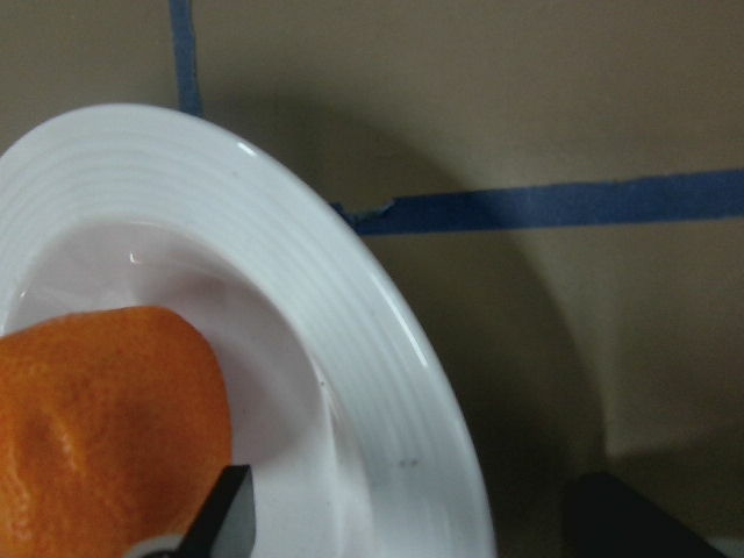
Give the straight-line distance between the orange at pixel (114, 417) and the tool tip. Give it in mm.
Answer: About 84 millimeters
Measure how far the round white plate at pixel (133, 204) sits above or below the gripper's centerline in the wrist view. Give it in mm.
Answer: Up by 79 millimeters
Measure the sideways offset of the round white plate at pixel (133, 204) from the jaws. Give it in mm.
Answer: Left by 79 millimeters
